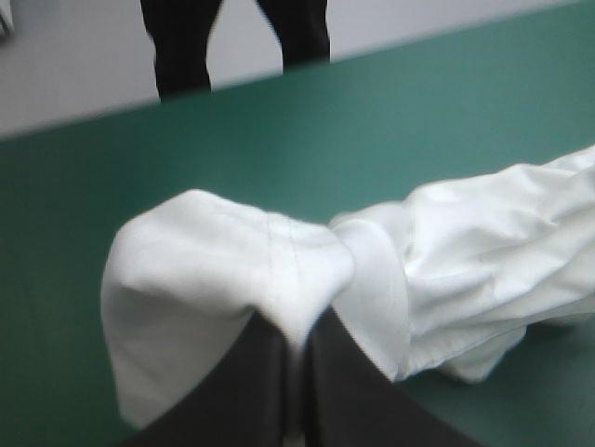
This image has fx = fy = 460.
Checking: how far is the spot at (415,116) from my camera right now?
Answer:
60.2cm.
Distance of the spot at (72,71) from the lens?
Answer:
183.6cm.
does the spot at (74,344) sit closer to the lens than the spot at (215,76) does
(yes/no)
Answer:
Yes.
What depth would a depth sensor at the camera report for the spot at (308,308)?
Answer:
10.2cm.
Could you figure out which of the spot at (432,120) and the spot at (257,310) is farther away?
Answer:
The spot at (432,120).
